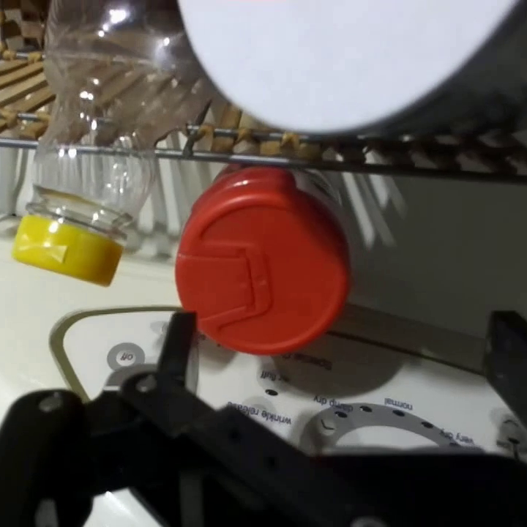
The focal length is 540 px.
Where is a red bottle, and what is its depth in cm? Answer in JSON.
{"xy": [264, 265], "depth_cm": 19.1}
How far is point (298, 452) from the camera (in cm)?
8.8
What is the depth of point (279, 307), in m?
0.196
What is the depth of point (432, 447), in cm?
26.0
